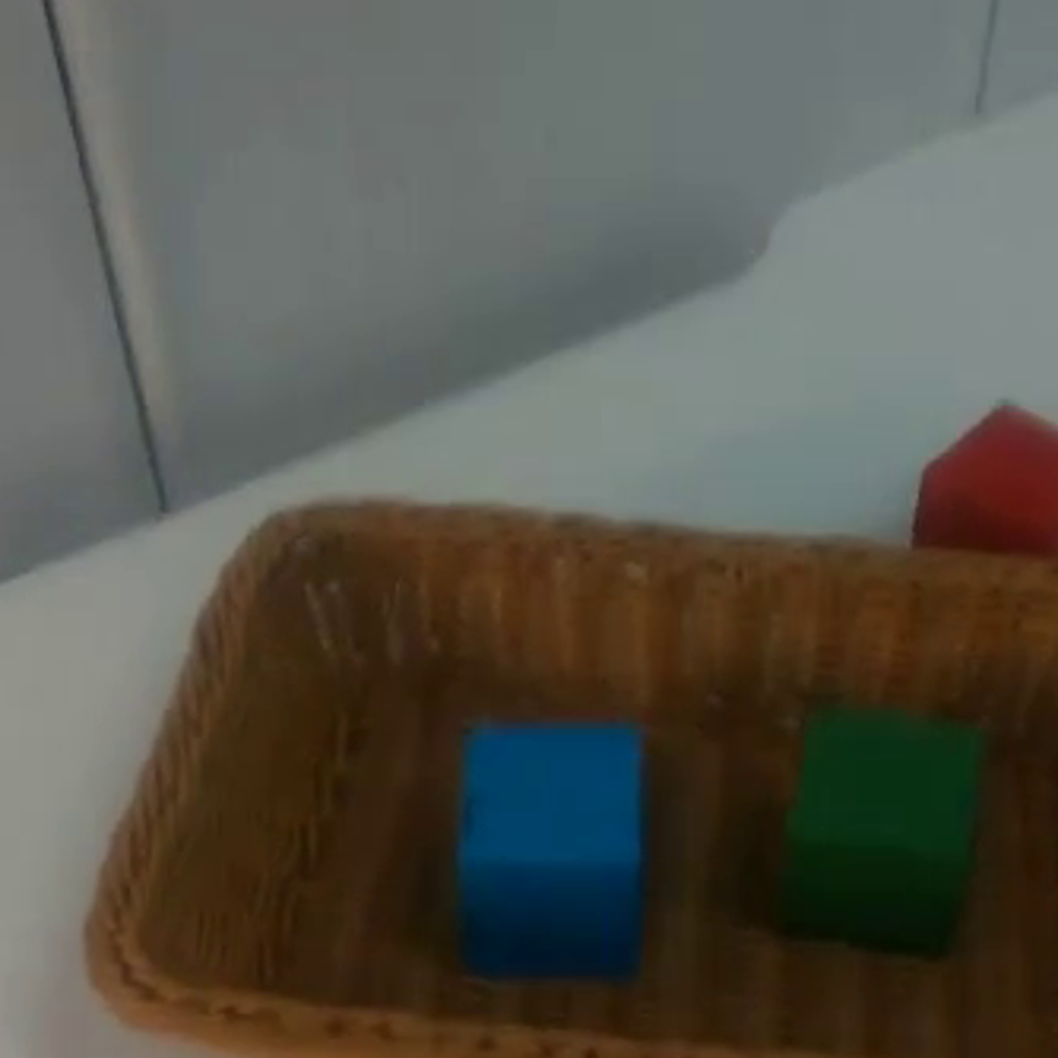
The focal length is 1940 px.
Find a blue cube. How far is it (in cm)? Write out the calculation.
Location: (552, 790)
Endpoints: (549, 726), (549, 977)
Span in pixels = 977 − 726 = 251 px
Actual span ≈ 7.0 cm
Distance from the camera = focal length × actual span / span in pixels = 1940 × 7.0 / 251 = 54.1 cm
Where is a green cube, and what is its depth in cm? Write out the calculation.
Location: (875, 875)
Endpoints: (865, 944), (898, 712)
Span in pixels = √((898 − 865)² + (944 − 712)²) = 234 px
Actual span ≈ 6.6 cm
Distance from the camera = focal length × actual span / span in pixels = 1940 × 6.6 / 234 = 54.7 cm
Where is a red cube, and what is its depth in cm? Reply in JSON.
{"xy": [1015, 486], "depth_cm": 63.3}
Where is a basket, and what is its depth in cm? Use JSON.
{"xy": [277, 885], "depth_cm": 55.7}
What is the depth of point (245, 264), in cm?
66.7
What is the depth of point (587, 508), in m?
0.692
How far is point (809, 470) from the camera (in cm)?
71.2
